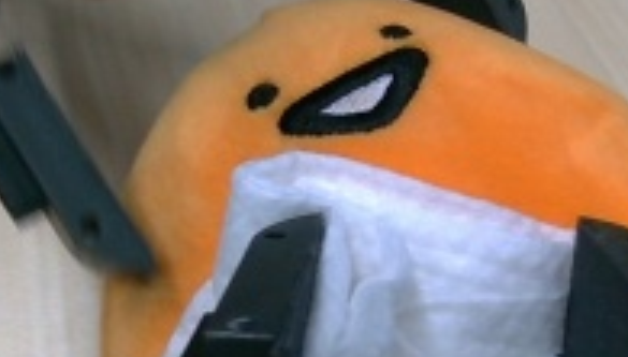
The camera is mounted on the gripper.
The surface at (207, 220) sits 112 millimetres from the camera.
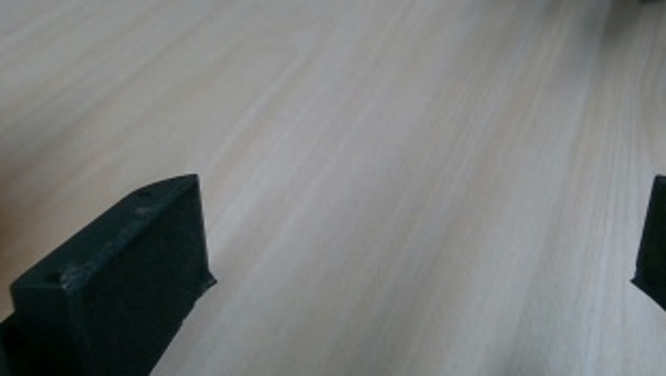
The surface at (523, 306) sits 136 millimetres from the camera.
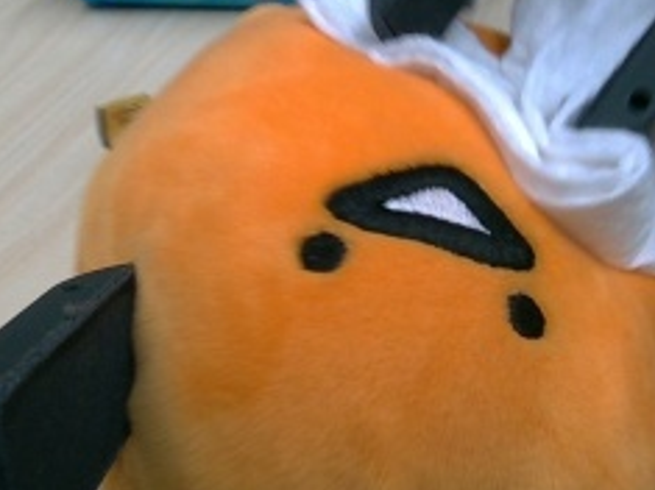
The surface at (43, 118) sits 256 millimetres from the camera.
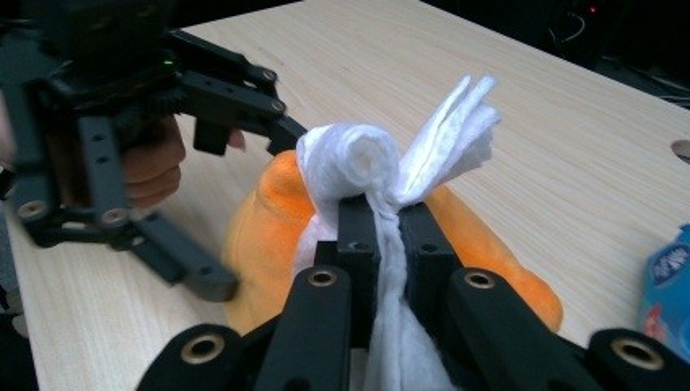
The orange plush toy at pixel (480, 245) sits 113 millimetres from the camera.
